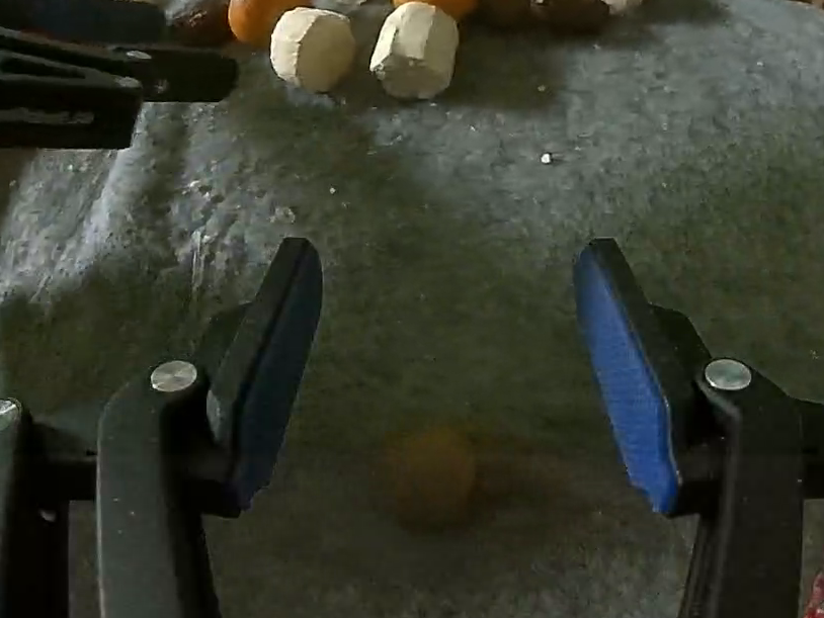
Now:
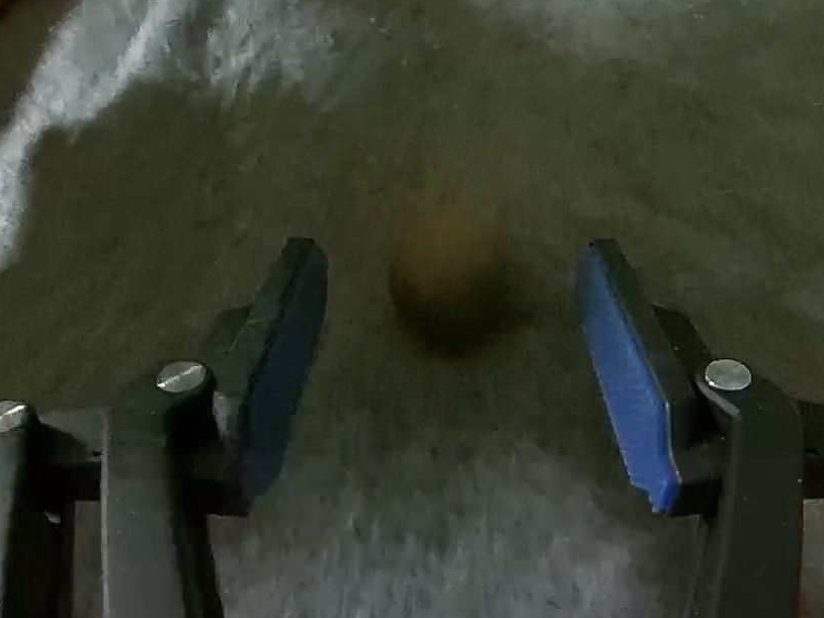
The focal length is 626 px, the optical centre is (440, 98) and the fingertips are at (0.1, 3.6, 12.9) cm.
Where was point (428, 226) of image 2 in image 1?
[404, 425]
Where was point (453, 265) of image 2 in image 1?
[429, 467]
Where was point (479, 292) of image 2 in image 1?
[454, 489]
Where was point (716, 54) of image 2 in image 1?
[675, 225]
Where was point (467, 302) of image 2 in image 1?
[443, 497]
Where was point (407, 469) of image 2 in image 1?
out of view
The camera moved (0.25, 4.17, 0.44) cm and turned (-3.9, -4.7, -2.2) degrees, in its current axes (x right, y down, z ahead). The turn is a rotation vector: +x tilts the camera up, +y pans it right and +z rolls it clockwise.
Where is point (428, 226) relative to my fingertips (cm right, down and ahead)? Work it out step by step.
In image 1: (404, 425)
Lens distortion: too large to triangulate
Depth by eye ≈ 13.4 cm
Right of the camera = (x - centre x) · depth / focal length = (428 - 440) · 13.4 / 626 = -0.3 cm
Down from the camera = (y - centre y) · depth / focal length = (226 - 98) · 13.4 / 626 = 2.7 cm
Offset = (right, down, depth) - fingertips = (-0.3, 2.7, 13.4) - (0.1, 3.6, 12.9) = (-0.4, -0.9, 0.5) cm
Between the fingers? maybe
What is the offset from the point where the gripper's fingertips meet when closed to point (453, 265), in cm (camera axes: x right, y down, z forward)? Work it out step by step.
In image 1: (429, 467)
Lens distortion: too large to triangulate
Depth by eye ≈ 12.5 cm
Right of the camera = (x - centre x) · depth / focal length = (453 - 440) · 12.5 / 626 = 0.3 cm
Down from the camera = (y - centre y) · depth / focal length = (265 - 98) · 12.5 / 626 = 3.3 cm
Offset = (right, down, depth) - fingertips = (0.3, 3.3, 12.5) - (0.1, 3.6, 12.9) = (0.2, -0.3, -0.4) cm
Between the fingers? yes
